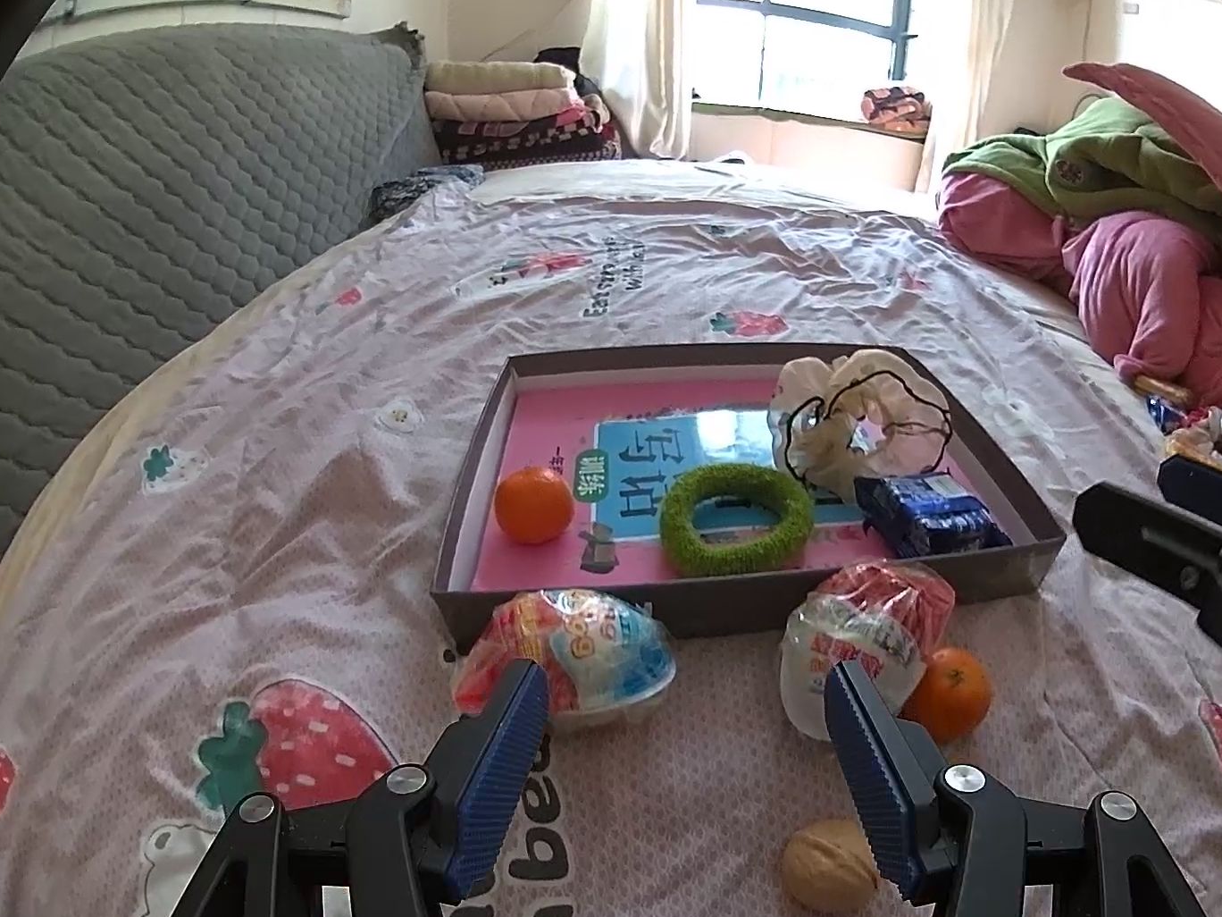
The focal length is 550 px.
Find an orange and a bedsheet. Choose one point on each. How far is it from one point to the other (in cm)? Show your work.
Orange: pixel (533, 508), depth ~ 25.8 cm
Bedsheet: pixel (226, 564), depth ~ 24.5 cm
Difference in the image plane ~ 20.8 cm
Depth difference = 25.8 - 24.5 = 1.3 cm
Distance = sqrt(difference in the image plane**2 + depth difference**2) = sqrt(20.8**2 + 1.3**2) = 20.8 cm
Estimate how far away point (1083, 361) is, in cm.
53.8
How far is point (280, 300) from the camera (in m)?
0.540
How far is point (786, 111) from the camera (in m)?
2.229
